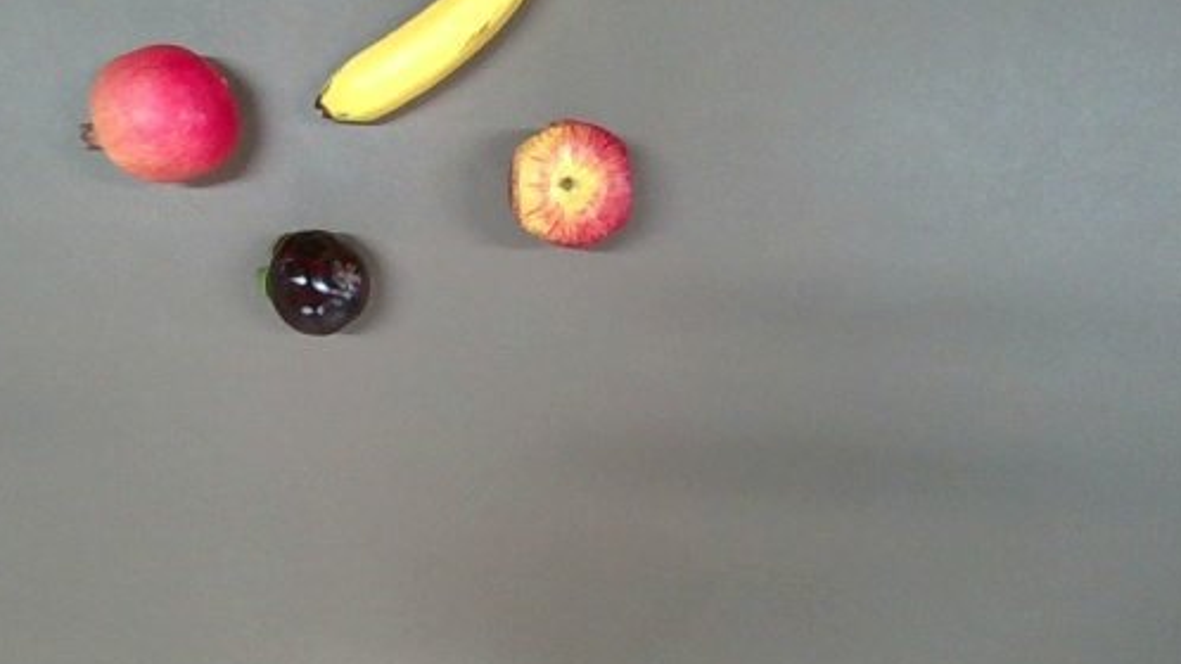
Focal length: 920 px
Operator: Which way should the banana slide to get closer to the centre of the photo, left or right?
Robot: right
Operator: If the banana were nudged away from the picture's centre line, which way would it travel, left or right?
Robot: left
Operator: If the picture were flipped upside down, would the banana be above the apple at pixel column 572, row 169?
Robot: no
